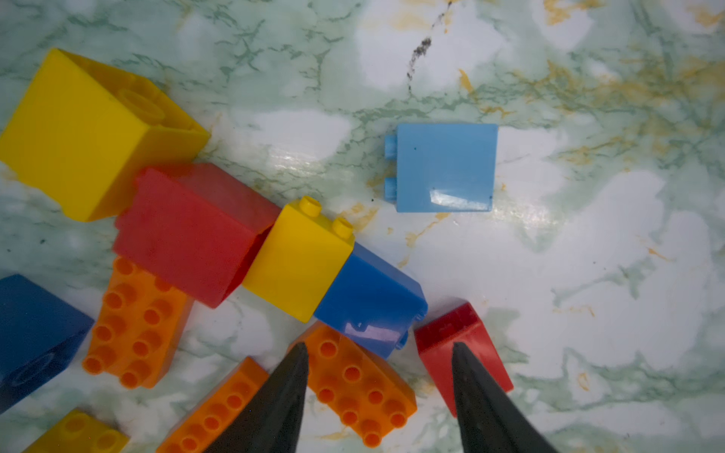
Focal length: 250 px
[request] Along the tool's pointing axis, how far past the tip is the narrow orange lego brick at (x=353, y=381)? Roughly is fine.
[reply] ~1 cm
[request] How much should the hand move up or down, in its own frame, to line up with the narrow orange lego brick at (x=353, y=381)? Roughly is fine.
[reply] 3 cm down
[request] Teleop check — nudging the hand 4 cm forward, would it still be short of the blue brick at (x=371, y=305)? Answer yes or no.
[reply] no
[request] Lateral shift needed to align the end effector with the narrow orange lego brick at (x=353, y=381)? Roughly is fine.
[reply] 1 cm left
